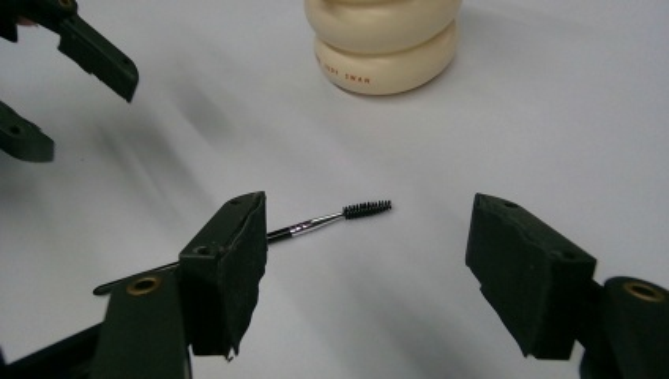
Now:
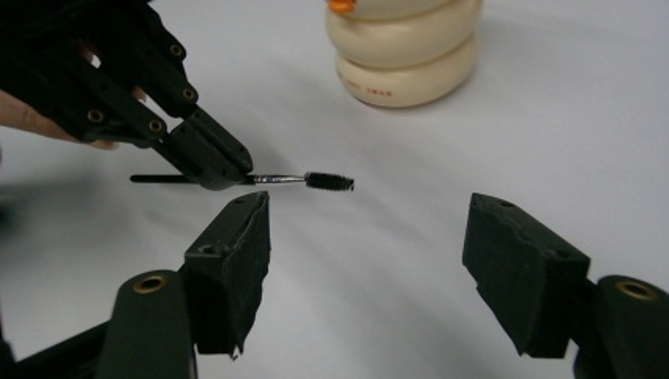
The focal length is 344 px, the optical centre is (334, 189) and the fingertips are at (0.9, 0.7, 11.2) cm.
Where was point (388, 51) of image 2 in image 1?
[368, 36]
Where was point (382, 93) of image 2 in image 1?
[360, 80]
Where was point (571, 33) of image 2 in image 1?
[550, 28]
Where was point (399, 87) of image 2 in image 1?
[378, 74]
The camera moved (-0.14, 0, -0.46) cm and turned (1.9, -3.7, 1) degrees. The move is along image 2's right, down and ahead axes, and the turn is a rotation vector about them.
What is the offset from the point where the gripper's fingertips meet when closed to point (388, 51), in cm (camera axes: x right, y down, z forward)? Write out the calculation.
Same point in image 1: (368, 36)
Lens distortion: small
Corrected for the turn = (368, 36) rotated by (-1.9, 3.7, -1) degrees = (387, 48)
Disparity in y = 48 - 51 = -3 px, too small to triangulate
Depth by eye ≈ 20.3 cm
Right of the camera = (x - centre x) · depth / focal length = (388 - 334) · 20.3 / 344 = 3.2 cm
Down from the camera = (y - centre y) · depth / focal length = (51 - 189) · 20.3 / 344 = -8.1 cm
Offset = (right, down, depth) - fingertips = (3.2, -8.1, 20.3) - (0.9, 0.7, 11.2) = (2.3, -8.8, 9.1) cm
If I closed now, would that point be between the fingertips? no
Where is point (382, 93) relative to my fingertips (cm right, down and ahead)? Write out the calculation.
Same point in image 1: (360, 80)
Lens distortion: small
Corrected for the turn = (360, 80) rotated by (-1.9, 3.7, -1) degrees = (380, 91)
Disparity in x = 380 - 382 = -2 px, too small to triangulate
Depth by eye ≈ 22.9 cm
Right of the camera = (x - centre x) · depth / focal length = (382 - 334) · 22.9 / 344 = 3.2 cm
Down from the camera = (y - centre y) · depth / focal length = (93 - 189) · 22.9 / 344 = -6.4 cm
Offset = (right, down, depth) - fingertips = (3.2, -6.4, 22.9) - (0.9, 0.7, 11.2) = (2.3, -7.1, 11.7) cm
If I closed now, would that point be between the fingertips? no
